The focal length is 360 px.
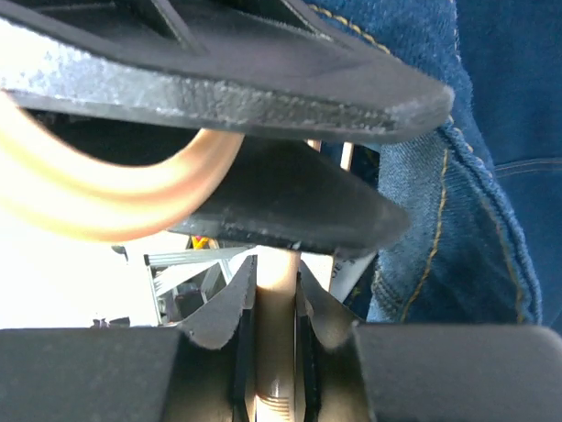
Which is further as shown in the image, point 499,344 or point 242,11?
point 242,11

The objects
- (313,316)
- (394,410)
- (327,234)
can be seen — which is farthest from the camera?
(313,316)

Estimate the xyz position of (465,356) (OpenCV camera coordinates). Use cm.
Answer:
(1.7, 1.3, 3.2)

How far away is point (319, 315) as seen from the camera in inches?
3.29

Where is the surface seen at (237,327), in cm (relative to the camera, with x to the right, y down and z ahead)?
(-0.9, 2.5, 7.5)

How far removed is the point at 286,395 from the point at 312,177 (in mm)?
78

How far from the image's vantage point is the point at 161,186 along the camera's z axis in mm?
62

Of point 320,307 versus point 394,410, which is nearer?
point 394,410

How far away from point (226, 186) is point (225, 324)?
3.1 centimetres

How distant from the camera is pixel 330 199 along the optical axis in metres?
0.065

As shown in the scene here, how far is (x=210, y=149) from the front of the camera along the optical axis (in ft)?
0.210

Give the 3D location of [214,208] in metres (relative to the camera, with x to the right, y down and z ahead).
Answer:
(-0.011, 0.000, 0.062)

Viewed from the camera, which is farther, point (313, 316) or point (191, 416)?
point (313, 316)

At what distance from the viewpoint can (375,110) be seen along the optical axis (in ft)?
0.151

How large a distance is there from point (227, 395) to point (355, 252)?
32 mm

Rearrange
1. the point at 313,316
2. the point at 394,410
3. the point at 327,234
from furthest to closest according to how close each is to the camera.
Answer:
the point at 313,316
the point at 327,234
the point at 394,410

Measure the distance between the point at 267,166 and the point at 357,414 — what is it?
0.046 metres

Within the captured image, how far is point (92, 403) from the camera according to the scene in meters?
0.030

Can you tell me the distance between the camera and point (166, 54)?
0.164 ft

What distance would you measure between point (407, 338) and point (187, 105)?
0.040 meters

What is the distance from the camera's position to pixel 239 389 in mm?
65

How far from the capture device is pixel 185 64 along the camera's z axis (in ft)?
0.160
